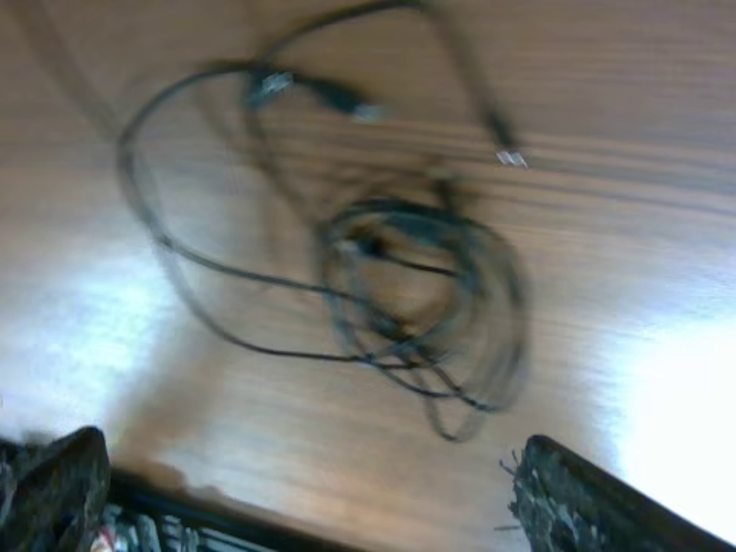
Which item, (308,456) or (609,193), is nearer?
(609,193)

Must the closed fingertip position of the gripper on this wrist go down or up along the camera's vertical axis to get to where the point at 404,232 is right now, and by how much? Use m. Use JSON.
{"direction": "up", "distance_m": 0.060}

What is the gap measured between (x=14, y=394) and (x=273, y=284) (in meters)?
0.340

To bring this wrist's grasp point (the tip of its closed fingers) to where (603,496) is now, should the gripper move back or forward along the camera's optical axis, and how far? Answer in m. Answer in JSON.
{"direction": "back", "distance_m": 0.022}

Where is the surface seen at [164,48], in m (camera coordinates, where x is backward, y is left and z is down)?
(-0.285, 0.122, -0.136)

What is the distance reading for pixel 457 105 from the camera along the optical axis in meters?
0.260

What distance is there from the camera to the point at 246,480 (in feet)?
1.392

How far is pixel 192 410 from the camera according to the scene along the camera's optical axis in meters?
0.406

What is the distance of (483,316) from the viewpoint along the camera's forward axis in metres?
0.305

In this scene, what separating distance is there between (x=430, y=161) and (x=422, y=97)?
34 mm

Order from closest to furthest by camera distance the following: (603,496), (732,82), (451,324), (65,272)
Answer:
(603,496), (732,82), (451,324), (65,272)

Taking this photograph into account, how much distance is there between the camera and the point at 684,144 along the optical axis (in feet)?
0.804

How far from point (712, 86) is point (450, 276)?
0.488 ft

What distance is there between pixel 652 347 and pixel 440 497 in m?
0.182

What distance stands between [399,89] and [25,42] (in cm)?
25.3

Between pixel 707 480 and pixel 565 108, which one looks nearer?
pixel 565 108

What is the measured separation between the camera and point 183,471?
441 mm

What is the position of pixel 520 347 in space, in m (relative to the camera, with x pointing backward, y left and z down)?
(-0.307, -0.090, 0.043)

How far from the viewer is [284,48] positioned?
26.9cm

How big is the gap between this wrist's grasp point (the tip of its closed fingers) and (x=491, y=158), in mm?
211

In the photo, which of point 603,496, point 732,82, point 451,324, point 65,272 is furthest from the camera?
point 65,272

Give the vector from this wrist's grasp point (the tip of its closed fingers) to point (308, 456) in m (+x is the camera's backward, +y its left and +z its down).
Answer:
(-0.297, 0.037, 0.108)

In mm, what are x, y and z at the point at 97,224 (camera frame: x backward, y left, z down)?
(-351, 201, -38)

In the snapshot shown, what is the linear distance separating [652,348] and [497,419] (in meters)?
0.100

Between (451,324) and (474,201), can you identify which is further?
(451,324)

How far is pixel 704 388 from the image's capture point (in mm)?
291

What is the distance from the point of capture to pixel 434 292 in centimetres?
30.7
